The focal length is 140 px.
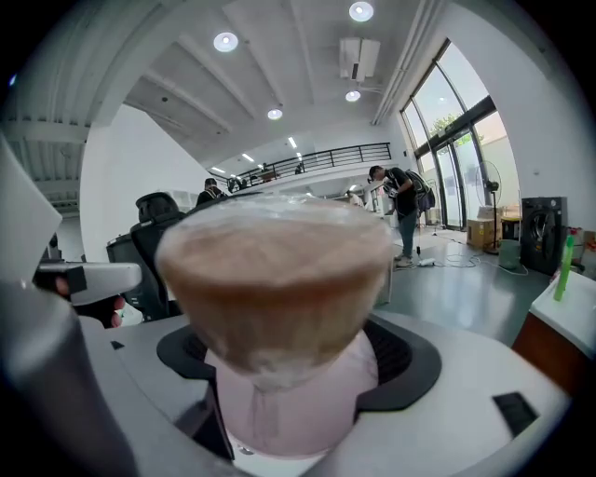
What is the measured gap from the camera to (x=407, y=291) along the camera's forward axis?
1.11m

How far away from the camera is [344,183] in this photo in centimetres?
483.5

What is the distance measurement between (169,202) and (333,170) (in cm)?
489.3

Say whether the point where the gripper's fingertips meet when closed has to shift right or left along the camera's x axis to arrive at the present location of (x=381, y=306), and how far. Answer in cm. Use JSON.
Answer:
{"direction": "right", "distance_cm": 73.9}

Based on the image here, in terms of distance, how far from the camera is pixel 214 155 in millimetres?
4351

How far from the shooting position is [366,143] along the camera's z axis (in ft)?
13.82

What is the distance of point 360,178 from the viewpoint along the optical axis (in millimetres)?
4581

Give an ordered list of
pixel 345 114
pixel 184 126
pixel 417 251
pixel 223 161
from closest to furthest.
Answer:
pixel 417 251 < pixel 184 126 < pixel 345 114 < pixel 223 161

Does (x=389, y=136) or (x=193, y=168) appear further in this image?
(x=389, y=136)

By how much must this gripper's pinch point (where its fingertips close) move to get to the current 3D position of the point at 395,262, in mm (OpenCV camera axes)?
(1414, 305, 1644)

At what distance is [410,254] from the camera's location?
5.355ft

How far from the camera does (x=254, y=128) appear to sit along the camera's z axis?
4005 millimetres

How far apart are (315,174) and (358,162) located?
1.63 metres

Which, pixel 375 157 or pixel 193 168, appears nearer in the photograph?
pixel 193 168

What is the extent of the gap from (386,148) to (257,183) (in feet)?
16.42

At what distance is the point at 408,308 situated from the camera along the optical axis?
0.90 m

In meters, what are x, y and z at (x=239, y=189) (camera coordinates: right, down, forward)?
(-2.252, -1.894, 5.223)

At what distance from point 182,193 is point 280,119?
396.0 centimetres

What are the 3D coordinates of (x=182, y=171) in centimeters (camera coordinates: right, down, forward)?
(-216.9, -123.9, 209.4)

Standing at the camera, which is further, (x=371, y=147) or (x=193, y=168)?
(x=371, y=147)

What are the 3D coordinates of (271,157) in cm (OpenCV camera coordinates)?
(-94.3, -299.5, 486.8)

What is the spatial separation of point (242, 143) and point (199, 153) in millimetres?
1743

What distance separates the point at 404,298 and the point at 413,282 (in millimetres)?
318

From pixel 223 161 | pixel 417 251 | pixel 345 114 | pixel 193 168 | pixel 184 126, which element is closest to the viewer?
pixel 417 251

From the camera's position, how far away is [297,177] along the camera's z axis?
4.79 meters

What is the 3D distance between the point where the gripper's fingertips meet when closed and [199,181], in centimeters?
341.2

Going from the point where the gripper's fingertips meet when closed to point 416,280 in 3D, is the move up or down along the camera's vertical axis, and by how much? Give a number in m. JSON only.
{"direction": "down", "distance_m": 0.420}
